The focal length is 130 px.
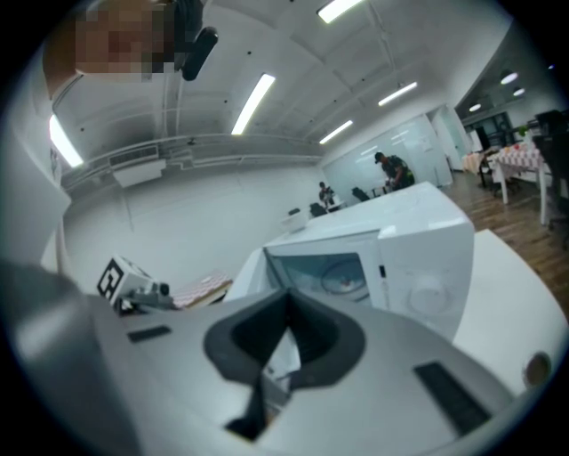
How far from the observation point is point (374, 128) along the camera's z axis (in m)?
3.516

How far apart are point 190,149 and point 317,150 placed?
486.5cm

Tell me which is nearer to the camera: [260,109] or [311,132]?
[260,109]

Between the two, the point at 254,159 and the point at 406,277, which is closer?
the point at 406,277

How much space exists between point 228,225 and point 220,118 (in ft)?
8.227

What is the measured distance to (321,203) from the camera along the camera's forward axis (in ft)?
14.762

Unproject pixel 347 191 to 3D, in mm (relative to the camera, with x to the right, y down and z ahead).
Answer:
(2347, -1244, 4970)

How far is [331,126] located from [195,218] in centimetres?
536.3

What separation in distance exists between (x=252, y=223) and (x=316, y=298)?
3313 mm

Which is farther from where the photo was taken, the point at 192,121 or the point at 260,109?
the point at 260,109

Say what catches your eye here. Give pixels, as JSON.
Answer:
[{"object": "microwave", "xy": [418, 266]}]

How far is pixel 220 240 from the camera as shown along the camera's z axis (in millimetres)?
2746

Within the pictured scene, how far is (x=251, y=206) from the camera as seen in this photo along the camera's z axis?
3361 millimetres

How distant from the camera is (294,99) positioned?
2741 millimetres

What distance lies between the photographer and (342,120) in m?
3.994

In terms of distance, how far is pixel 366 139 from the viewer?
12.664 feet

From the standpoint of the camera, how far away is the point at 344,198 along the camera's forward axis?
510.5 centimetres

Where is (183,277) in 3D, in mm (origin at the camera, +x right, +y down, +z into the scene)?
(-2034, 1054, 2131)
